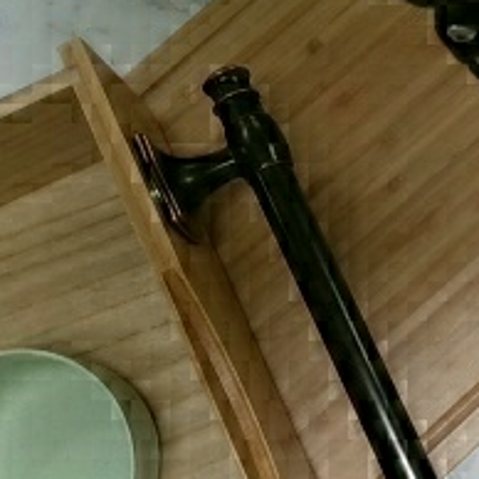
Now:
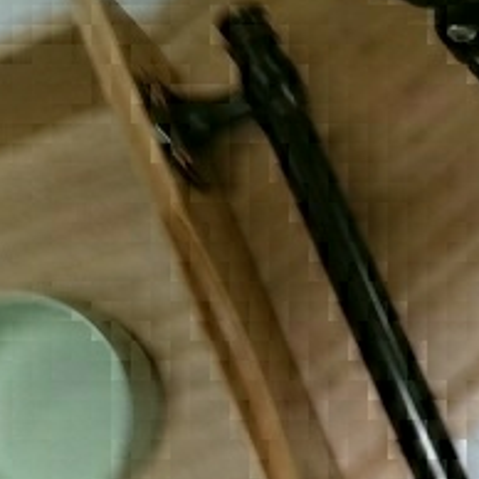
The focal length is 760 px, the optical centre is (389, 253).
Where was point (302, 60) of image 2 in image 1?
[283, 119]
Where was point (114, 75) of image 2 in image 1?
[117, 144]
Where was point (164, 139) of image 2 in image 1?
[161, 199]
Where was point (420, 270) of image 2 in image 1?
[403, 316]
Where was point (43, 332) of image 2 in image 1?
[42, 383]
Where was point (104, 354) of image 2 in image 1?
[105, 404]
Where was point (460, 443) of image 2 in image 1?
out of view
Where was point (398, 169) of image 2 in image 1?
[380, 220]
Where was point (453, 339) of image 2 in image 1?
[434, 381]
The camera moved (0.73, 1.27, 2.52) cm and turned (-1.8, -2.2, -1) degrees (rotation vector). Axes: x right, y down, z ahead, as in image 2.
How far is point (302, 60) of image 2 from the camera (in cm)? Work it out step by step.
Same point in image 1: (283, 119)
Lens distortion: small
Corrected for the turn = (283, 119) rotated by (1.8, 2.2, 1) degrees = (315, 93)
Parallax in y = 93 - 60 = 33 px
Pixels from centre = 93 - 253 = -160 px
Depth = (focal length * move down - pixels from centre * move ahead) / parallax = (760 * 1.27 - (-160) * 2.52) / 33 = (965.2 - (-403.2)) / 33 = 1368.4 / 33 = 41.5 cm
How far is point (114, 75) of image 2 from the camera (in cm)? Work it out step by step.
Same point in image 1: (117, 144)
Lens distortion: small
Corrected for the turn = (117, 144) rotated by (1.8, 2.2, 1) degrees = (150, 117)
Parallax in y = 117 - 75 = 42 px
Pixels from centre = 117 - 253 = -136 px
Depth = (focal length * move down - pixels from centre * move ahead) / parallax = (760 * 1.27 - (-136) * 2.52) / 42 = (965.2 - (-342.72)) / 42 = 1307.92 / 42 = 31.1 cm
